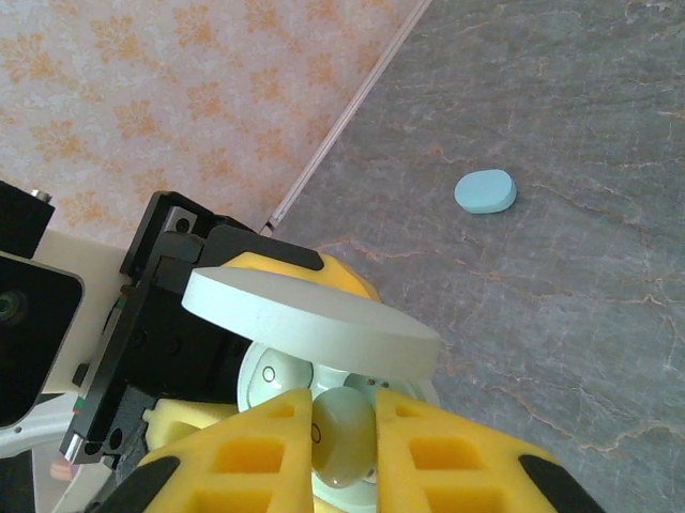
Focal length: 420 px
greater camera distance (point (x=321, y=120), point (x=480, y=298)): Point (x=321, y=120)
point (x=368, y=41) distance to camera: 0.677 meters
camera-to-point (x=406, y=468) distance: 0.061 meters
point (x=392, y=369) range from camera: 0.074 meters
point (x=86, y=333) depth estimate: 0.140 meters
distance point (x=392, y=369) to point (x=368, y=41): 0.705 meters
